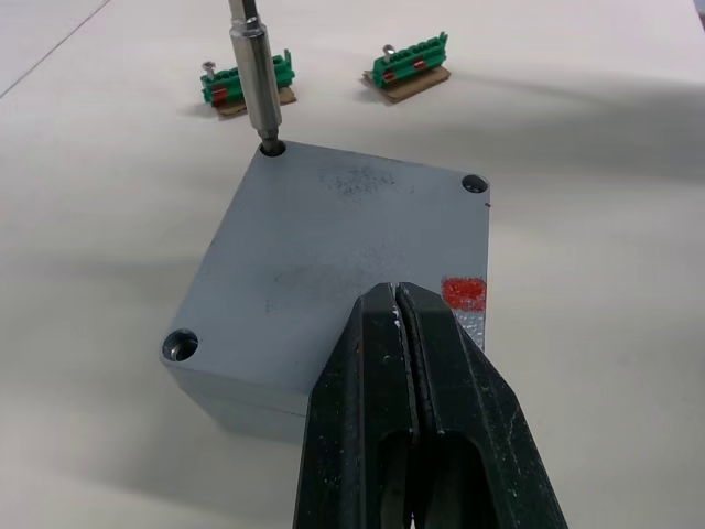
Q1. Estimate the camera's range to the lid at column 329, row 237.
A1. around 11.5 centimeters

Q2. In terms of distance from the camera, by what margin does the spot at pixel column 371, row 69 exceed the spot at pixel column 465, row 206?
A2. around 12.6 centimeters

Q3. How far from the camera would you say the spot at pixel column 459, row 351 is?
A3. around 7.0 centimeters

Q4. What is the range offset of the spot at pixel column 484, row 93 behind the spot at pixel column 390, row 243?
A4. around 13.1 centimeters

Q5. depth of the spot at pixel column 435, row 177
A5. around 12.9 centimeters

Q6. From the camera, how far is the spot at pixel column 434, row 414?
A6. around 6.0 centimeters

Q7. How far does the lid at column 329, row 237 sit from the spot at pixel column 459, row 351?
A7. around 5.5 centimeters

